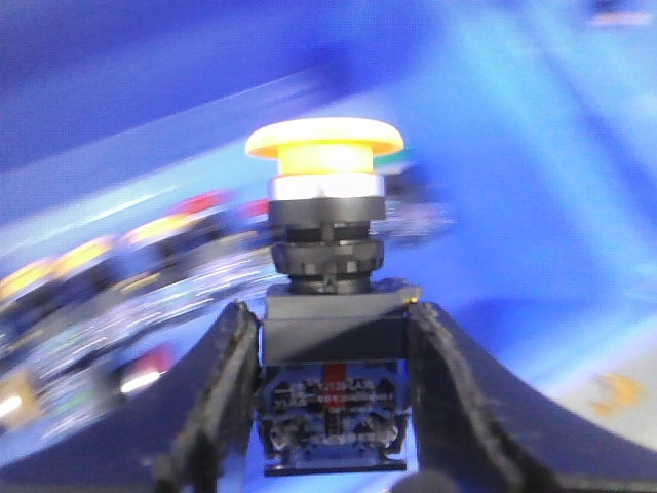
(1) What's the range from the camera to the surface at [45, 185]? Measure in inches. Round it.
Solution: 16 in
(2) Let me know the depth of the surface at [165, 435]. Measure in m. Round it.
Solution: 0.06 m
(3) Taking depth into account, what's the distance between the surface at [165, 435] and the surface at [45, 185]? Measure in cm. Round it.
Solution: 41 cm
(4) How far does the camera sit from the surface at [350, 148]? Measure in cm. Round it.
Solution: 12 cm
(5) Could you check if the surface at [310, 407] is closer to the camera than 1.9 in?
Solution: No
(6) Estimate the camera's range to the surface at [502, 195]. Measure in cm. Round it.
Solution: 29 cm
